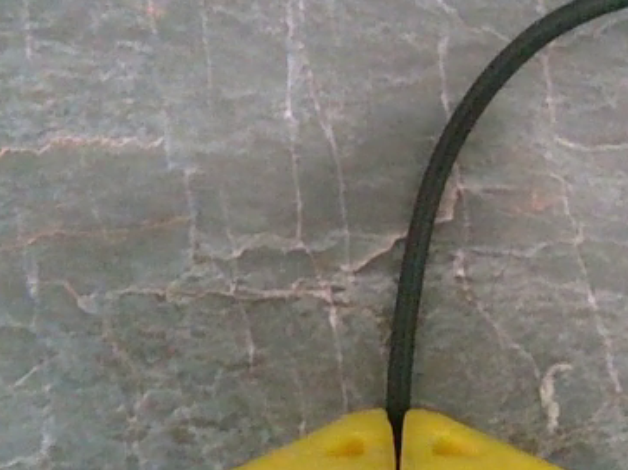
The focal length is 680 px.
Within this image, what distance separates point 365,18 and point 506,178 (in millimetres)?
30

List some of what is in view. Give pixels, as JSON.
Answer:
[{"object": "black cable", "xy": [433, 192]}]

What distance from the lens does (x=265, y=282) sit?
0.096m

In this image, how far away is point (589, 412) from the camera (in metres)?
0.092

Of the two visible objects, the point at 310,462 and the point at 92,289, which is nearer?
the point at 310,462

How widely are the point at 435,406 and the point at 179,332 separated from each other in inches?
1.47

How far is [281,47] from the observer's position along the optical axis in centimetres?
9.4

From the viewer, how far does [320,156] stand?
0.094 m

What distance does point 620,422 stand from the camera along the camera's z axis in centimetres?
9.1

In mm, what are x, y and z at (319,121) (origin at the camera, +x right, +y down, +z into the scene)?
(1, -16, 94)

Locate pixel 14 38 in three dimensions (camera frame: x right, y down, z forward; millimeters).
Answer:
(-41, -28, 98)

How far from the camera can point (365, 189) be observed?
94 mm

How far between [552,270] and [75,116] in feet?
0.229

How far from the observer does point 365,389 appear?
96 millimetres

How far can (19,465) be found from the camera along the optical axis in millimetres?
103
